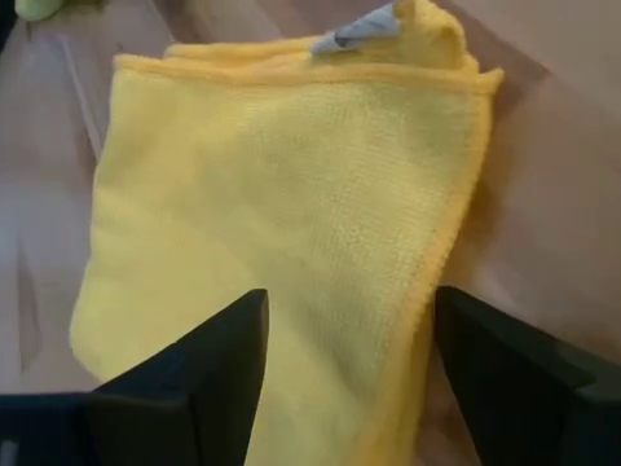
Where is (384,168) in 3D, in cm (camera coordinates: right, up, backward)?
(2.1, 1.8, -11.7)

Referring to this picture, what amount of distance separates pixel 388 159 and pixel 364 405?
0.067 m

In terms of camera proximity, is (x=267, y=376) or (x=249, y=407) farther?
(x=267, y=376)

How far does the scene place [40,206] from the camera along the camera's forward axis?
0.282 meters

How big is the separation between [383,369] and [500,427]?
0.116ft

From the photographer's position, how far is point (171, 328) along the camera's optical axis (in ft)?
0.543

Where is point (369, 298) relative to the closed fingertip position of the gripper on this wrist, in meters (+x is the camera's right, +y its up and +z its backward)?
(0.004, 0.002, -0.003)

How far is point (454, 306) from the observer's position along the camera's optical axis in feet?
0.306

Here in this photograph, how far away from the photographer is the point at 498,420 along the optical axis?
0.248ft

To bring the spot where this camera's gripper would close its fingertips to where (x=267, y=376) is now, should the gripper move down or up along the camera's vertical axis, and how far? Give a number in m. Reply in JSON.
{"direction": "down", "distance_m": 0.026}

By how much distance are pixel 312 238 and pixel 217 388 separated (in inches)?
2.66

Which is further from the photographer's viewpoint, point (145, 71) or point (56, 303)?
point (56, 303)

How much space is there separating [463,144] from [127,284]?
0.503 feet

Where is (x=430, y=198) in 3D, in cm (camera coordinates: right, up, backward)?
(3.1, 0.9, -10.8)

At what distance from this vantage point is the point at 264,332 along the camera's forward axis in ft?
0.315

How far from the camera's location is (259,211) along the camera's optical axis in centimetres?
14.5

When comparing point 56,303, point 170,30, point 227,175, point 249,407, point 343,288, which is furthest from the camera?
point 56,303

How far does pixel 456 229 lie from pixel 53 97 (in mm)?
313

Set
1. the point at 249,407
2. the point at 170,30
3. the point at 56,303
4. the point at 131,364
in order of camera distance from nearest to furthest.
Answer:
the point at 249,407 < the point at 131,364 < the point at 170,30 < the point at 56,303

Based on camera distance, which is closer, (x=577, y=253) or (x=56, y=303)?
(x=577, y=253)

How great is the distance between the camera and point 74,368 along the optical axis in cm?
21.6

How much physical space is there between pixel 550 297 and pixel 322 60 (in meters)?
0.097

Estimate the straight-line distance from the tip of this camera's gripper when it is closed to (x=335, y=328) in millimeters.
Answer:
13

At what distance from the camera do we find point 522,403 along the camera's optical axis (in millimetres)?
68

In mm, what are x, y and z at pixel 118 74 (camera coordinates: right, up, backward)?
(-94, 78, -206)

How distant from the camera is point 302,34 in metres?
0.157

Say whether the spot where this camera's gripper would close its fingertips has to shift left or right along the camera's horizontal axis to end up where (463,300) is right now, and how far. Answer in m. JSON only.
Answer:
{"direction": "right", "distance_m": 0.023}
